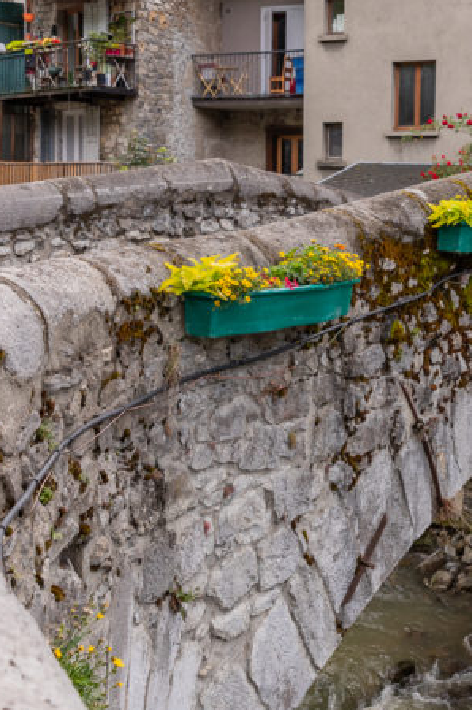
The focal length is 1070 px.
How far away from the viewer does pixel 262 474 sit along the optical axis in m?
4.18

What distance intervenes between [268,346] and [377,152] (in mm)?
12423

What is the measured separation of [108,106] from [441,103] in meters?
6.57

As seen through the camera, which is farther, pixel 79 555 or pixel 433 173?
pixel 433 173

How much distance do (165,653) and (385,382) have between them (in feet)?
5.67

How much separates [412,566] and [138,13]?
10.5 metres

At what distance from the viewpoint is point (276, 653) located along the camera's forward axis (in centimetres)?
431

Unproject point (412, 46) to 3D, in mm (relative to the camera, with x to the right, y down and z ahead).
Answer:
(2619, -4591, 15537)

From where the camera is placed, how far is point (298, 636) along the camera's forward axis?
14.5ft

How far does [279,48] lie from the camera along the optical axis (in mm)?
19209

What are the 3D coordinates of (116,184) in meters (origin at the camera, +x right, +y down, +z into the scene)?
(-0.77, -1.11, 7.01)

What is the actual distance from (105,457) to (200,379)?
1.77 feet

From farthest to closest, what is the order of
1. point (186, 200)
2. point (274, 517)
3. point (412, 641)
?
point (412, 641), point (186, 200), point (274, 517)

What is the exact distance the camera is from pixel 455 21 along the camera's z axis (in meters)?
15.1

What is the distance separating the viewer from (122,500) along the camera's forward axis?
11.5 feet

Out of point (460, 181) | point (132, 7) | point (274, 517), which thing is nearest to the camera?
point (274, 517)

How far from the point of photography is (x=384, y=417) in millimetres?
4961

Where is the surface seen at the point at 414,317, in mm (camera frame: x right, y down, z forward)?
(863, -181, 5150)

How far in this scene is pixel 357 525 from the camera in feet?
15.7

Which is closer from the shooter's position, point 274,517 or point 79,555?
point 79,555

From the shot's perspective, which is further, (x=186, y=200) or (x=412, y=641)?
(x=412, y=641)

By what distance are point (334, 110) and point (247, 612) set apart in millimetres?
13314

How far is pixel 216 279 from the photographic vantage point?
141 inches
